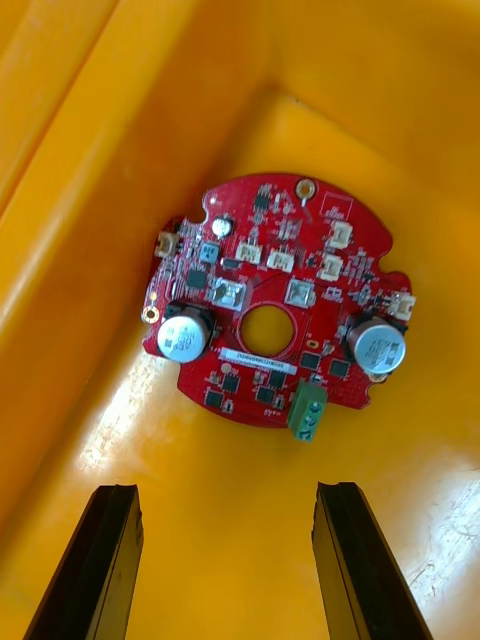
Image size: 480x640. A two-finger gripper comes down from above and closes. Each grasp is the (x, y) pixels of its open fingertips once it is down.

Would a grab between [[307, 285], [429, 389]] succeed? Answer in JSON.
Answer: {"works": true}

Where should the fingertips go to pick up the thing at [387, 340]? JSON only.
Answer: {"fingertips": [[310, 311], [427, 365]]}

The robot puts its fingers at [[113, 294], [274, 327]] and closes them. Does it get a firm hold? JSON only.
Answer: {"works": false, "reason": "blocked"}

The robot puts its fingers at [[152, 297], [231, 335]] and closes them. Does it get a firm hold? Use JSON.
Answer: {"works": true}

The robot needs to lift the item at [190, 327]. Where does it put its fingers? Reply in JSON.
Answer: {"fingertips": [[189, 282], [190, 370]]}

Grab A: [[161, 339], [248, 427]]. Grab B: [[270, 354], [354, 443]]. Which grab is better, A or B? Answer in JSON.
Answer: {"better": "B", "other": "misses"}

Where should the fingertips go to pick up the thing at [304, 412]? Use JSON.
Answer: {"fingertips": [[262, 390], [346, 420]]}

